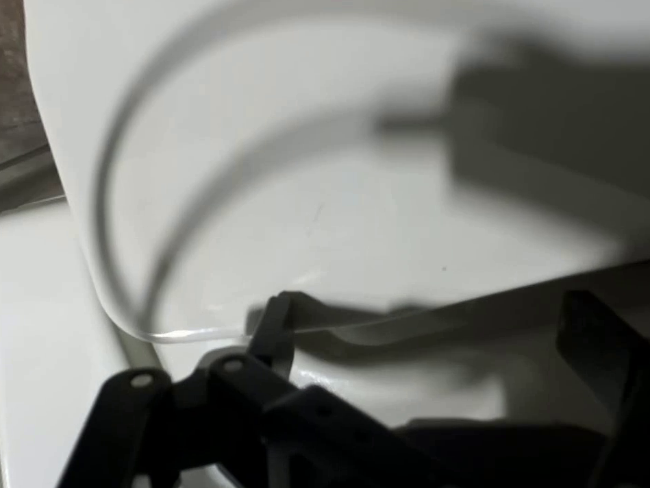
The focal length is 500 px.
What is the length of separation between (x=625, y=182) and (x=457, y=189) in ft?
0.159

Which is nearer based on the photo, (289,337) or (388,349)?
(289,337)

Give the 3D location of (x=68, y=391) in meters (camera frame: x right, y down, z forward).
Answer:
(-0.102, 0.058, 0.201)

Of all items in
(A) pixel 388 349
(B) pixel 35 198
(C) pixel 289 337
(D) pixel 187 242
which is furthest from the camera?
(B) pixel 35 198

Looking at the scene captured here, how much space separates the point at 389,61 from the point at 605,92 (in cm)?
6.4

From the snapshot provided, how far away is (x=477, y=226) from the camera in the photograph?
15.2 centimetres

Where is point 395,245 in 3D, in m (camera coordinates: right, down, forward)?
(0.022, 0.000, 0.156)

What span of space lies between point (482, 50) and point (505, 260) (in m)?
0.064

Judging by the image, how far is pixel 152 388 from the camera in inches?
4.05

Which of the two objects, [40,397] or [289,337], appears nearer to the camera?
[289,337]

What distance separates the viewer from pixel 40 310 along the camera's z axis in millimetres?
211

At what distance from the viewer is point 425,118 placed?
153mm

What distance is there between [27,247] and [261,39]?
13.7cm

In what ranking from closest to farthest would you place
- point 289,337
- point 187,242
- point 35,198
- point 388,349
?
point 289,337 < point 187,242 < point 388,349 < point 35,198

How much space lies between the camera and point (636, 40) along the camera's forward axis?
145 millimetres

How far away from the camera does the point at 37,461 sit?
199mm

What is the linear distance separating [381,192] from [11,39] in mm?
1133

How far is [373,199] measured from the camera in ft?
0.514

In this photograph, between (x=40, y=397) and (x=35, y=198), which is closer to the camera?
(x=40, y=397)

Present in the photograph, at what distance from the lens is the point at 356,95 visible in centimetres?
15.7

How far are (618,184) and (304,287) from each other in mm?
99

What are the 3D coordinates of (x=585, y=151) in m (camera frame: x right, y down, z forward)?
(0.077, -0.027, 0.147)

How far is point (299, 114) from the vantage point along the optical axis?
0.160 metres
